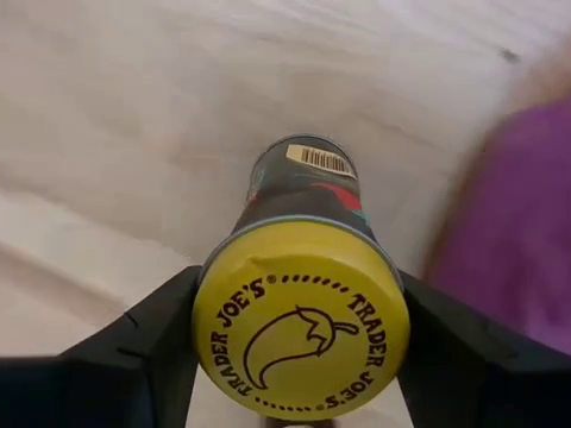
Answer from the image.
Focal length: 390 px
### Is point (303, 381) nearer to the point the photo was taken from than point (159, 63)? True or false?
true

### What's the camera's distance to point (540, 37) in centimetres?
16.0

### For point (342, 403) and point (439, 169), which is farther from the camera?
point (439, 169)

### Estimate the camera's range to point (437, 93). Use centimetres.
17.1

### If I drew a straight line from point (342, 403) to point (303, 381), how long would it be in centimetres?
1.1

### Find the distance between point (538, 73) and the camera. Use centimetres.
16.5

